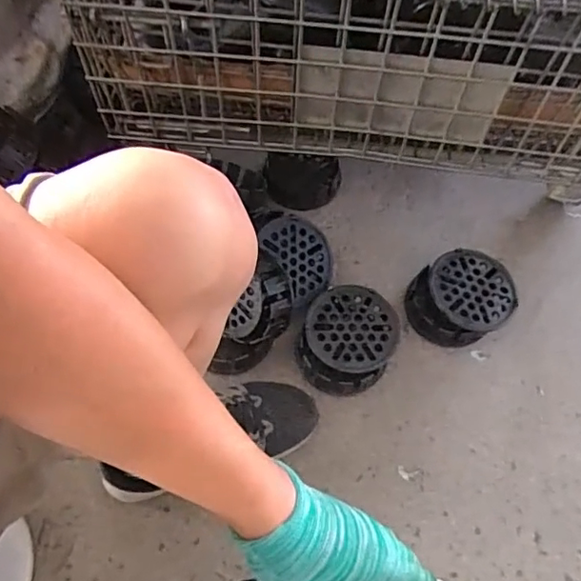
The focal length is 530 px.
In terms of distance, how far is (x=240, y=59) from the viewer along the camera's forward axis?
62.8cm

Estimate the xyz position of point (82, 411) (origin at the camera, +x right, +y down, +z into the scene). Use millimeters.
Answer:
(-102, 59, 259)

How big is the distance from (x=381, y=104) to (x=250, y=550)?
0.523m

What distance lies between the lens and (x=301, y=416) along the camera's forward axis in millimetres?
699

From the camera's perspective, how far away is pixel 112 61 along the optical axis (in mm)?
670

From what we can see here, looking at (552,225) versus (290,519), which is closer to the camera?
(290,519)

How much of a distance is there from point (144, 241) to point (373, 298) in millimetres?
524

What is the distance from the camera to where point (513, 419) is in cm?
75.0

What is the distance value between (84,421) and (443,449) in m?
0.588

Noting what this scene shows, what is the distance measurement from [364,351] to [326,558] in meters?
0.419

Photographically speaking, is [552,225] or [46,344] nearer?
[46,344]

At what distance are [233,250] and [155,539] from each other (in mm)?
514

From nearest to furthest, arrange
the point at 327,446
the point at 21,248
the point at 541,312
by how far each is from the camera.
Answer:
the point at 21,248 → the point at 327,446 → the point at 541,312

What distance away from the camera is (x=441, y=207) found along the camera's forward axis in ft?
2.941

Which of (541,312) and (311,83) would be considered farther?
(541,312)

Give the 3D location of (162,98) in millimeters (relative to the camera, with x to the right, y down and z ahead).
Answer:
(-186, -279, 770)

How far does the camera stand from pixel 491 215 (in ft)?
2.890

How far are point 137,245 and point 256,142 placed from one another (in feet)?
1.572

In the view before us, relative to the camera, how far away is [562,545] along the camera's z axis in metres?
0.684

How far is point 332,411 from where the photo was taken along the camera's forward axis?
759mm

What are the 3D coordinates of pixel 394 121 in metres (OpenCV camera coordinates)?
(0.132, -0.214, 0.672)

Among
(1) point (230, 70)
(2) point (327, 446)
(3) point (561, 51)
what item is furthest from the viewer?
(2) point (327, 446)

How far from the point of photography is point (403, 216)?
893 mm
